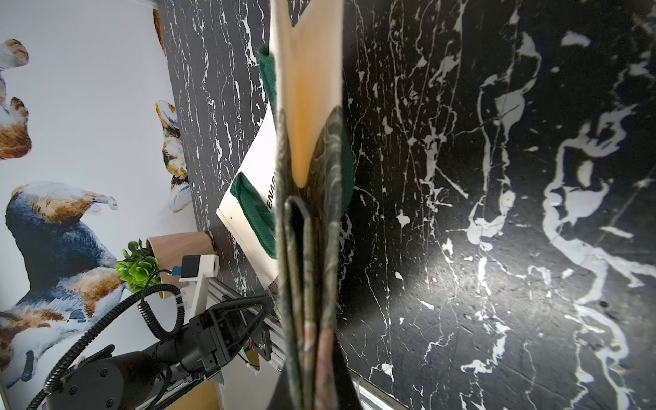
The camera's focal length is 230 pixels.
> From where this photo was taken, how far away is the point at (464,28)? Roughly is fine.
About 147 mm.
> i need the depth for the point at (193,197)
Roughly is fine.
About 627 mm.
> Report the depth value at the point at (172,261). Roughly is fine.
About 486 mm.
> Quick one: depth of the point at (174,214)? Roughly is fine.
About 680 mm.
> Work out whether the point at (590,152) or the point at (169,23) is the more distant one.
The point at (169,23).
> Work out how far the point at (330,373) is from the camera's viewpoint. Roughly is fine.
About 68 mm.
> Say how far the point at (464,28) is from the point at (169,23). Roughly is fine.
About 641 mm.
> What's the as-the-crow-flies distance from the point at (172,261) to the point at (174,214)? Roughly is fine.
About 243 mm.
